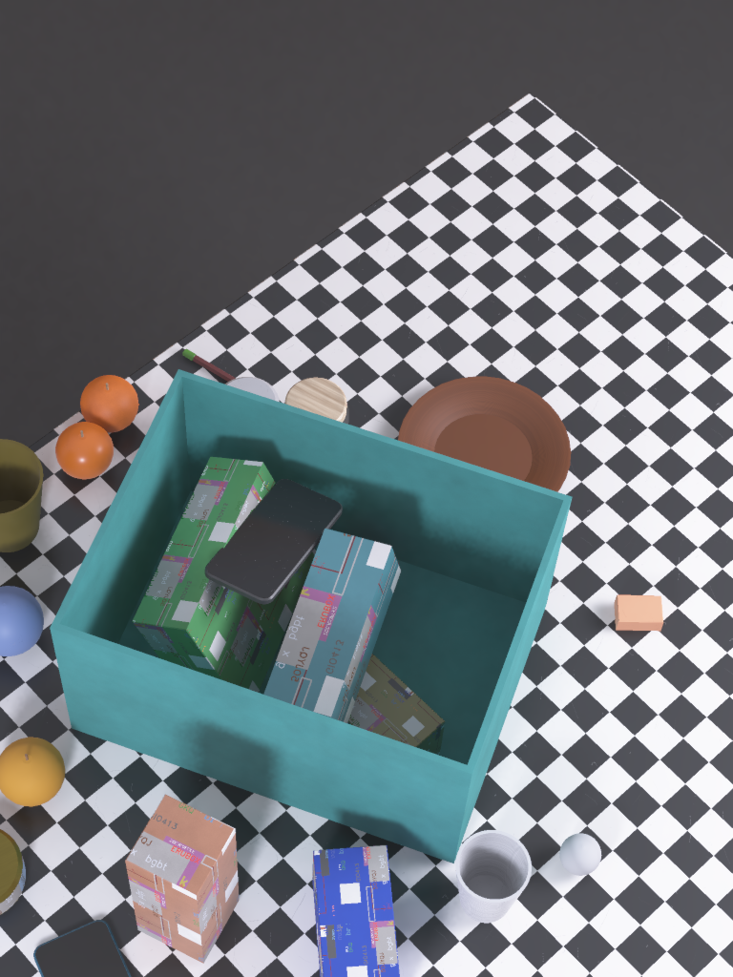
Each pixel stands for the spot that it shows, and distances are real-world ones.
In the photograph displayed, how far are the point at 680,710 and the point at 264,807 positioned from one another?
0.430 m

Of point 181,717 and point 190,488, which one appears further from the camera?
point 190,488

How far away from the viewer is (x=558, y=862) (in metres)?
1.974

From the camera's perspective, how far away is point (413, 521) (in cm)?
205.7

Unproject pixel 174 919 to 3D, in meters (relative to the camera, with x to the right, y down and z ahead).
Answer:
(-0.173, 0.387, 1.839)

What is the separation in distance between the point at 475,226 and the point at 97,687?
0.764 metres

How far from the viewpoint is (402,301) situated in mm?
2308

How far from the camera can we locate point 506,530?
6.591 feet

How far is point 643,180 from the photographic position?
3.274 m

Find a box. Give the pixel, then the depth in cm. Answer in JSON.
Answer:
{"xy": [204, 607], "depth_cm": 192.1}

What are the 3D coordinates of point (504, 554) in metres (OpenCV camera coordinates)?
(0.138, 0.066, 2.049)

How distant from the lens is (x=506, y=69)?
3.385 metres

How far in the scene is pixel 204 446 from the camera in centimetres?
207.9

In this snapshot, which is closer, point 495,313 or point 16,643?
point 16,643

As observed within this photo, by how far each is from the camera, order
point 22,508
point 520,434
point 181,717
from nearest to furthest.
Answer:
point 181,717 < point 22,508 < point 520,434

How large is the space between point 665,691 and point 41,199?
1546 mm

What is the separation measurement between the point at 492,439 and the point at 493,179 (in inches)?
14.28

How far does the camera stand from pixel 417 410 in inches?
87.18
